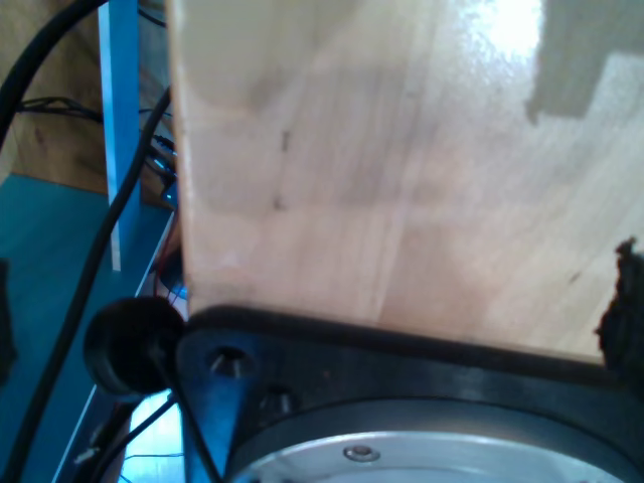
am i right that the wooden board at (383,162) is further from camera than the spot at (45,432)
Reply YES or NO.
NO

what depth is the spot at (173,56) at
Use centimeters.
9.7 cm

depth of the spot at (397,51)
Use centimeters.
9.2 cm

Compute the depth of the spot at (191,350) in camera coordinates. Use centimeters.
13.6 cm

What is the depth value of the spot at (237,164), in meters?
0.109 m

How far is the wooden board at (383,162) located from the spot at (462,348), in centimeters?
5.0 cm

